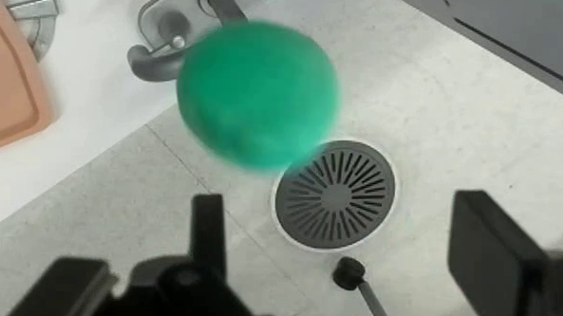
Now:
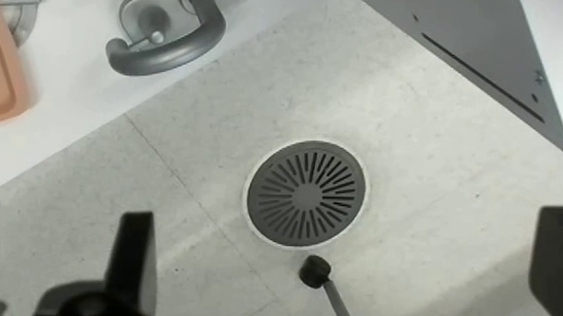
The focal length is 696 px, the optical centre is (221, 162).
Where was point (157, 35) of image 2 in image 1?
[178, 40]
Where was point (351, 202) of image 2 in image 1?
[381, 201]
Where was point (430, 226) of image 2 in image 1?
hidden
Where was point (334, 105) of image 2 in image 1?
[358, 103]
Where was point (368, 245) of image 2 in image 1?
[402, 243]
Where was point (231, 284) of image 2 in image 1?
[263, 290]
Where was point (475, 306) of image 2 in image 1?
hidden
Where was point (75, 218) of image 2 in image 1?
[103, 233]
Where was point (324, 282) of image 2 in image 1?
[358, 283]
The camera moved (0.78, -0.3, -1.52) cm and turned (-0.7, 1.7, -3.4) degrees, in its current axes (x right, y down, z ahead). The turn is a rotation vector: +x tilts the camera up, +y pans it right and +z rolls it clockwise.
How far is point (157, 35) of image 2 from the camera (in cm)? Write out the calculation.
Same point in image 1: (178, 40)
Lens distortion: small
Without the rotation = (178, 40) rotated by (0.7, -1.7, 3.4) degrees = (165, 28)
Parallax in x = 165 - 157 = 8 px, too small to triangulate
Depth by eye ≈ 63.2 cm
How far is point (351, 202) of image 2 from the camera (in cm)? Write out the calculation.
Same point in image 1: (381, 201)
Lens distortion: small
Without the rotation = (381, 201) rotated by (0.7, -1.7, 3.4) degrees = (357, 201)
Parallax in x = 357 - 351 = 6 px, too small to triangulate
Depth by eye ≈ 127.1 cm
